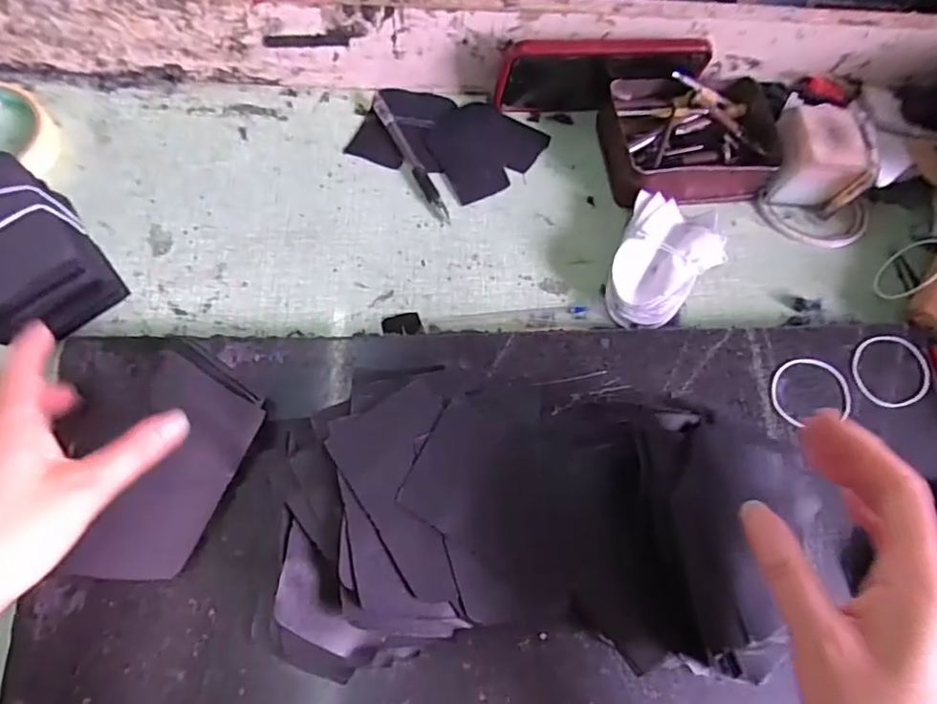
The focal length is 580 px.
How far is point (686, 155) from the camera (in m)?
0.439
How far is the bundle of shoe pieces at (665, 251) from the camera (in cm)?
43.0
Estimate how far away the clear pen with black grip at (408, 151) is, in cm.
45.9
